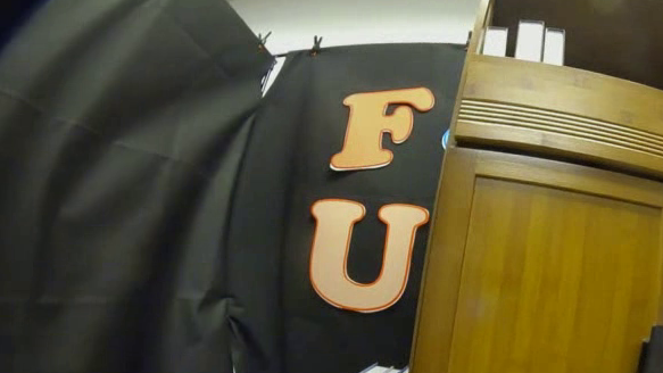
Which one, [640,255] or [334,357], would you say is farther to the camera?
[334,357]

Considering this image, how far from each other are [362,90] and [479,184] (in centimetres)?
82.8

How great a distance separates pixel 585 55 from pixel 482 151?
0.605 metres

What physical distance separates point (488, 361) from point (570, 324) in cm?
8.6

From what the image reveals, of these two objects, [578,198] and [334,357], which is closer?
[578,198]

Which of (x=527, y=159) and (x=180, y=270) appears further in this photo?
(x=180, y=270)

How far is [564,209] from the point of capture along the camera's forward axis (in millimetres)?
290

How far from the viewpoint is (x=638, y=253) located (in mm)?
246

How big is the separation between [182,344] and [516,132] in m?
0.875

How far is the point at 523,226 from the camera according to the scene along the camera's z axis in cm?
29.8

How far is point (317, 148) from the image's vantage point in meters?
1.060

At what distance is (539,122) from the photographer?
1.086 feet

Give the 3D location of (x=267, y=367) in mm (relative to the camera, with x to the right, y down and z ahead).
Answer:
(-215, 543, 901)

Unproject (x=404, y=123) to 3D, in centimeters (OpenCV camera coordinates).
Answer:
(18.7, -20.0, 98.4)

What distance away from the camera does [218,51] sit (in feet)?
3.265

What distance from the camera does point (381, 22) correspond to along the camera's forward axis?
120.7 cm

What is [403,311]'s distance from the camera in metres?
0.812

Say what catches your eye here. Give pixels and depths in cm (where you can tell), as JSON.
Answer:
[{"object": "black curtain", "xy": [102, 295]}, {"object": "white wall strip", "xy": [357, 10], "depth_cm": 127.5}]
